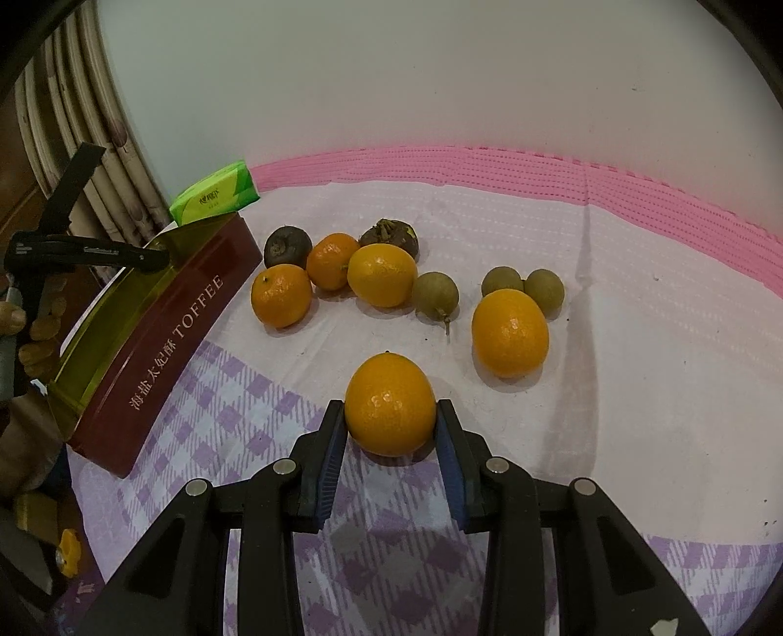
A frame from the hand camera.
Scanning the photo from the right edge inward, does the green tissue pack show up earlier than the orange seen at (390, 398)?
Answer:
no
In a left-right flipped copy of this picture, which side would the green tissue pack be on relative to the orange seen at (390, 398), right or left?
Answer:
right
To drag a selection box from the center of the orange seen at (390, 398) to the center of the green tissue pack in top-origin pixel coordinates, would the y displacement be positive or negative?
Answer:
negative
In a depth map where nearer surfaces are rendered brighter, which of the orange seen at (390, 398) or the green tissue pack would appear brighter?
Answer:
the orange
